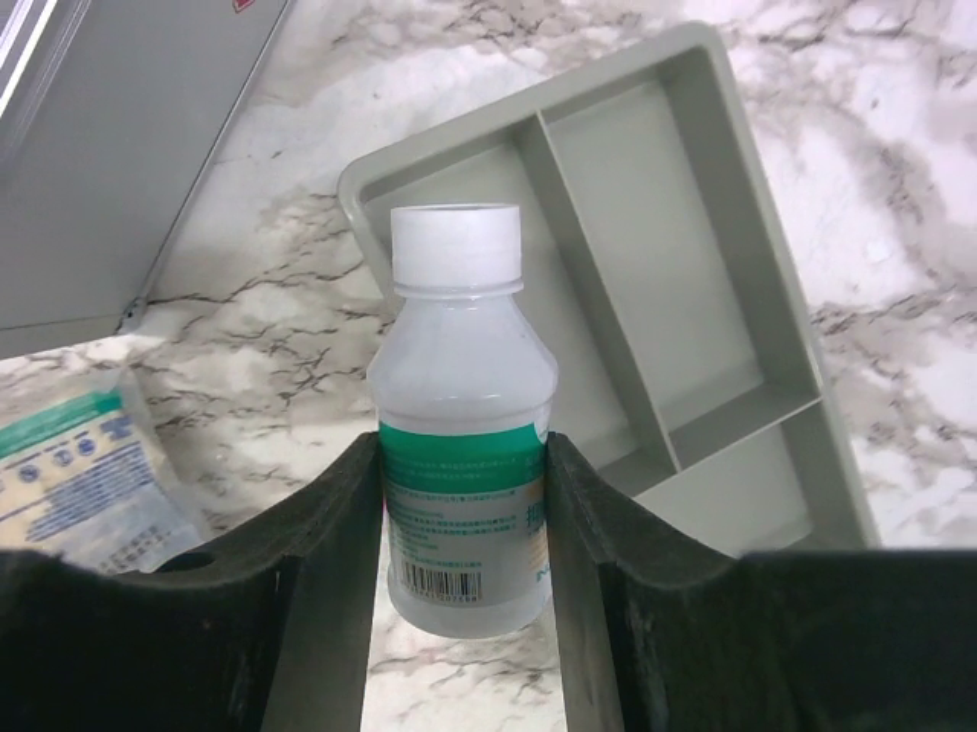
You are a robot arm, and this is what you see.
- farther object (the white bottle | the grey tray): the grey tray
- the white bottle physical width: 4 cm
- the white bottle tip-to-tip length: 9 cm
- distance between the white bottle at column 463, row 374 and the grey tray at column 663, row 298: 15 cm
